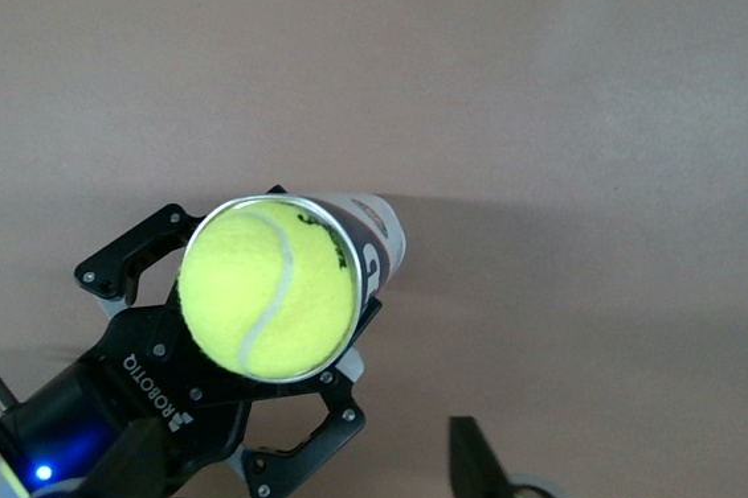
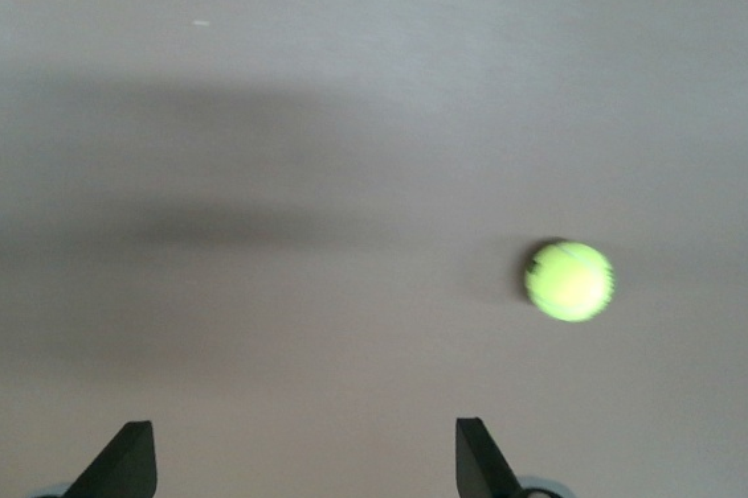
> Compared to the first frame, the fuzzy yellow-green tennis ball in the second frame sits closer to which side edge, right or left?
right
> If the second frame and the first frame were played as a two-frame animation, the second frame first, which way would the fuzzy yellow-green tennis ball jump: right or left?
left
